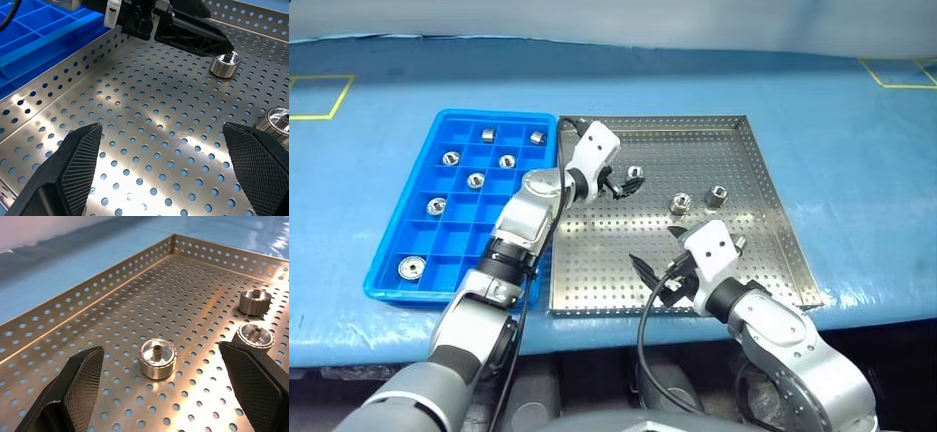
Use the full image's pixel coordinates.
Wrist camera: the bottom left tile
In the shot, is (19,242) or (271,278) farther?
(19,242)

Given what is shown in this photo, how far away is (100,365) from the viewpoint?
0.100 m

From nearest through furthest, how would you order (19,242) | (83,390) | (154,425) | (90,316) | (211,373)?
(83,390) < (154,425) < (211,373) < (90,316) < (19,242)

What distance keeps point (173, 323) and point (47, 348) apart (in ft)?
0.546

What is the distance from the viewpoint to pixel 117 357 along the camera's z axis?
211mm

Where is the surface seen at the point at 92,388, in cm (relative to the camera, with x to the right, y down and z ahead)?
(-2.5, 3.0, 8.6)

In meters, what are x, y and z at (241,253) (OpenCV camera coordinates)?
(0.177, -0.132, 0.322)

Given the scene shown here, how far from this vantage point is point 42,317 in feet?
0.747

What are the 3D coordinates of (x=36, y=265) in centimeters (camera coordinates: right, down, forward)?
(-22.3, -12.6, 36.5)

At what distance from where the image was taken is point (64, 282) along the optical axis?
0.320m

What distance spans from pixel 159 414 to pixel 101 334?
0.413ft

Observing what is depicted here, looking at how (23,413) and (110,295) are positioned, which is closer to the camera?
(23,413)

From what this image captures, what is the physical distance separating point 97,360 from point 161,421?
0.331 feet

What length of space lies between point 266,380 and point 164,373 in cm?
12.2

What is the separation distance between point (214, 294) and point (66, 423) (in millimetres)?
278

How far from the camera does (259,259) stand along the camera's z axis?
1.022ft

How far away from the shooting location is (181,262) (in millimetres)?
366

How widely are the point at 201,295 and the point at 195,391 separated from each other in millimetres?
164

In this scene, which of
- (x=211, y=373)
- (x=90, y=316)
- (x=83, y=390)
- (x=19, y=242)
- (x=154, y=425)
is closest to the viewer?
(x=83, y=390)

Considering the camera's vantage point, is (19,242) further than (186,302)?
Yes

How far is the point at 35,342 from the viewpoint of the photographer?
22.8 cm

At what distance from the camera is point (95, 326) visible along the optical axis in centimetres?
24.8

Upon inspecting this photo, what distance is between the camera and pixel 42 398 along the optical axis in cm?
6.1
